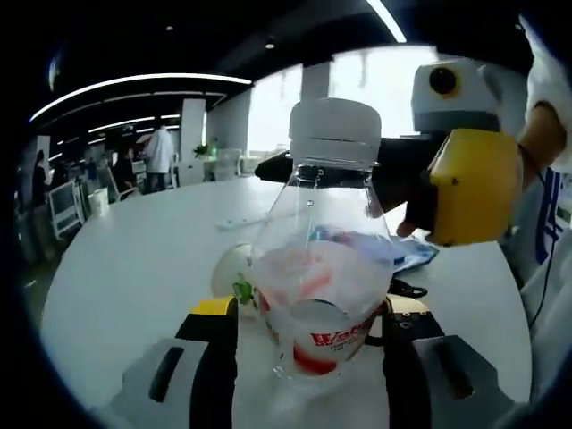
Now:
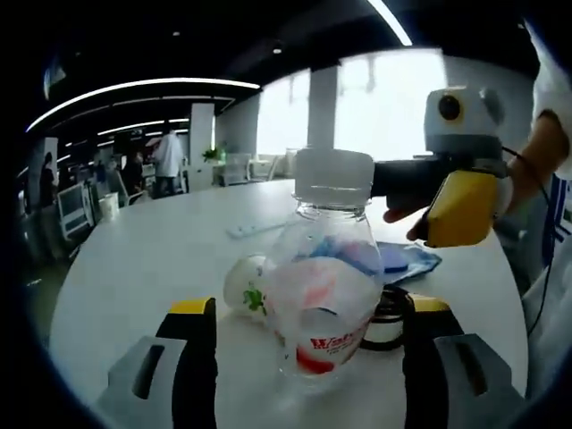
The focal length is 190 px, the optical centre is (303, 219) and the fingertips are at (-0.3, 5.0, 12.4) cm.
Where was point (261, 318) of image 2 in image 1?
[252, 313]
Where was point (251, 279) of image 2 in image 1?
[240, 270]
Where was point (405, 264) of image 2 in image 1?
[401, 256]
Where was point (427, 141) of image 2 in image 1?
[417, 120]
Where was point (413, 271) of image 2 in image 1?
[410, 263]
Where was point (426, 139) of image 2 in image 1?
[415, 118]
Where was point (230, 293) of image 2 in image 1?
[218, 286]
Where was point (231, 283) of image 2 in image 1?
[219, 276]
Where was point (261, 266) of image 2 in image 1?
[250, 257]
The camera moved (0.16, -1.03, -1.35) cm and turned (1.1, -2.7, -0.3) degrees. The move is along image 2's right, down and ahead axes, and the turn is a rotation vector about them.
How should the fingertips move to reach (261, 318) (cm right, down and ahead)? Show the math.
Match in image 1: (252, 313)
Lens distortion: too large to triangulate
Estimated depth ≈ 16.7 cm
Right of the camera ≈ -4.2 cm
Down from the camera ≈ 9.9 cm
Offset = (right, down, depth) - fingertips = (-4.2, 9.9, 16.7) - (-0.3, 5.0, 12.4) = (-3.9, 4.9, 4.3) cm
Would closing now pinch that exact spot? no
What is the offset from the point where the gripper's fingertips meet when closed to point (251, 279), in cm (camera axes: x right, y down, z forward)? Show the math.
Match in image 1: (240, 270)
Lens distortion: small
With the camera's turn undone = (240, 270) rotated by (-1.1, 2.7, 0.3) degrees = (249, 273)
Shift in y = 273 - 279 = -6 px, too small to triangulate
Estimated depth ≈ 17.4 cm
Right of the camera ≈ -5.1 cm
Down from the camera ≈ 5.9 cm
Offset = (right, down, depth) - fingertips = (-5.1, 5.9, 17.4) - (-0.3, 5.0, 12.4) = (-4.8, 0.9, 5.0) cm
Would closing now pinch that exact spot? no
